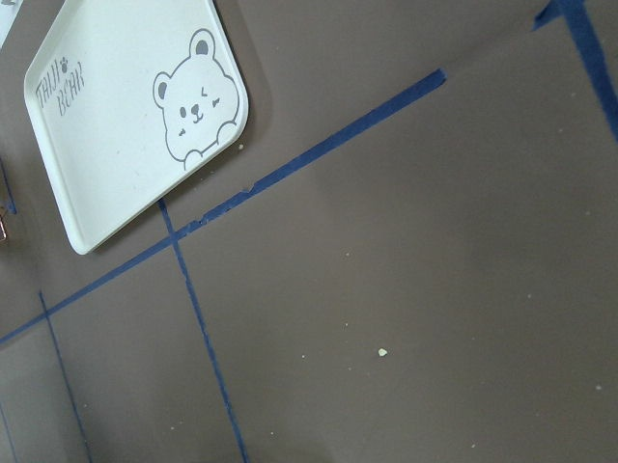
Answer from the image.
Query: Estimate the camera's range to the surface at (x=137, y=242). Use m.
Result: Roughly 0.523 metres.
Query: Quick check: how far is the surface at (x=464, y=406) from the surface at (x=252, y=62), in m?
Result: Roughly 0.308 metres.
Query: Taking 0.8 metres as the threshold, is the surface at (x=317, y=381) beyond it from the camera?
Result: No.
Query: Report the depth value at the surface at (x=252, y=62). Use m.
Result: Roughly 0.371 metres.
